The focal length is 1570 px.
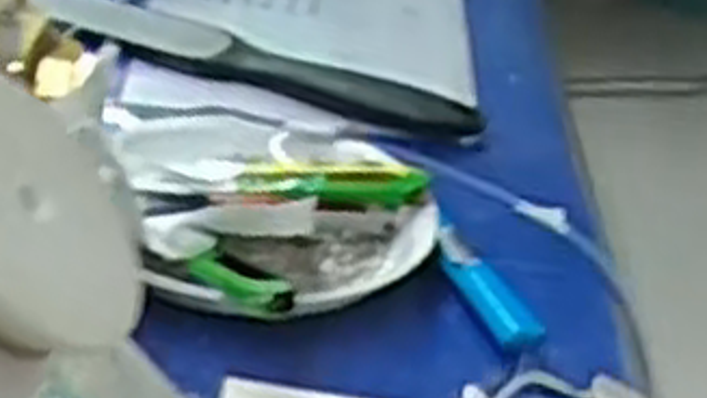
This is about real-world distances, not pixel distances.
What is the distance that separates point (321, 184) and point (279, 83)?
0.12 m

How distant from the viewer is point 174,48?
698 mm

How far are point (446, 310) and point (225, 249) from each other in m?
0.08

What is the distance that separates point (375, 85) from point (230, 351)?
0.701 ft

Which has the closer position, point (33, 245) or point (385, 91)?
point (33, 245)

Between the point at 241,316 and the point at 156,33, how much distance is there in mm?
234

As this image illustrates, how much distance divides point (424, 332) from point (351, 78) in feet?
0.63

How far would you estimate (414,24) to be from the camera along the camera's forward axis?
2.429 ft

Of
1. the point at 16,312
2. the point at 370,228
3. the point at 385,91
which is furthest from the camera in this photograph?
the point at 385,91

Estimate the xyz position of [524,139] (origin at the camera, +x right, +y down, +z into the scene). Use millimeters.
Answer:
(73, -26, 684)

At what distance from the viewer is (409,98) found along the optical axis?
2.220ft

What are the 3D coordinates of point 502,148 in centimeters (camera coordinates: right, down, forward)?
(6.3, -2.2, 67.5)

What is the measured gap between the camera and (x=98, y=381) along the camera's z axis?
407 millimetres

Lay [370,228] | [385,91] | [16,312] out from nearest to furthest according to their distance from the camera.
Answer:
[16,312]
[370,228]
[385,91]

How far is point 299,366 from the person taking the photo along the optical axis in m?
0.50

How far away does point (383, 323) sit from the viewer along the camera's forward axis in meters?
0.52

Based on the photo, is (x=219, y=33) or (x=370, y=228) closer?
(x=370, y=228)

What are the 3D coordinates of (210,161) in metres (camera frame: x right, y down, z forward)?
(-0.054, -0.014, 0.586)

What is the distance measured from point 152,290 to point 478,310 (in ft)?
0.36

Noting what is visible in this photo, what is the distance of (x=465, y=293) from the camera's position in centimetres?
54.3

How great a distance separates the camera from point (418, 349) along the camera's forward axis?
1.691ft

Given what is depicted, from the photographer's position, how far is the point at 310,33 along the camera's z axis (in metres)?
0.72
